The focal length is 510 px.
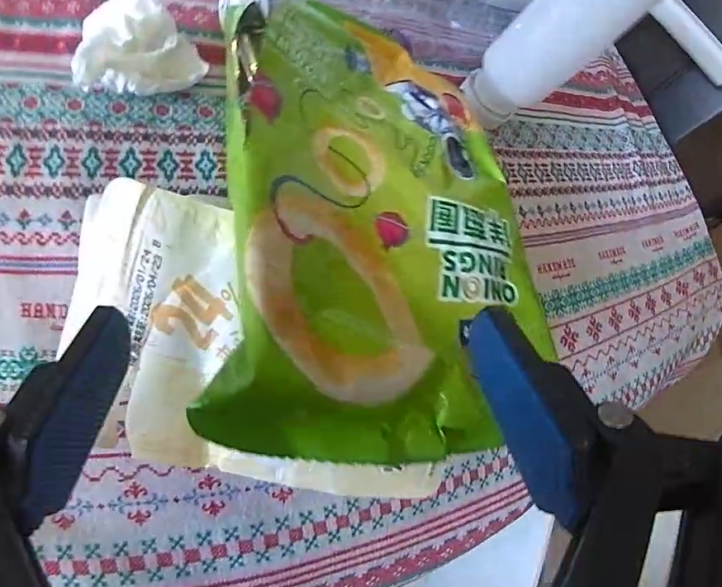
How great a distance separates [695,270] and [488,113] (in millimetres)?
251

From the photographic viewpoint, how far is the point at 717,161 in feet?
1.986

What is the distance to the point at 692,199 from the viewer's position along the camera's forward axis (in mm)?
406

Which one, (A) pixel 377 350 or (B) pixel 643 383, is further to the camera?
(B) pixel 643 383

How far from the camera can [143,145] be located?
19.6cm

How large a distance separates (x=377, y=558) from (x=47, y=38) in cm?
28.1

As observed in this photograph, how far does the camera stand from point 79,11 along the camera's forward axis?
0.191 metres

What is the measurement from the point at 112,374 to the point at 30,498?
1.56 inches

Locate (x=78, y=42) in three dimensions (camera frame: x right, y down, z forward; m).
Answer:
(-0.132, -0.113, 0.189)

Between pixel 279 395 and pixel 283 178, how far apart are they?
0.058m

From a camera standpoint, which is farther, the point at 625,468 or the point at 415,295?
the point at 415,295

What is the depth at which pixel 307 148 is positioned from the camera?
143mm

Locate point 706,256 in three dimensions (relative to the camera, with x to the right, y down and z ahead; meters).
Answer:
(0.314, -0.014, 0.383)

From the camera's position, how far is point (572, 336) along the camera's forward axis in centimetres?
29.1

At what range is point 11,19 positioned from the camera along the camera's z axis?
0.172m

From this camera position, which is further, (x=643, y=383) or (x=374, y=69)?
(x=643, y=383)

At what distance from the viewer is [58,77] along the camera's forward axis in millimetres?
181
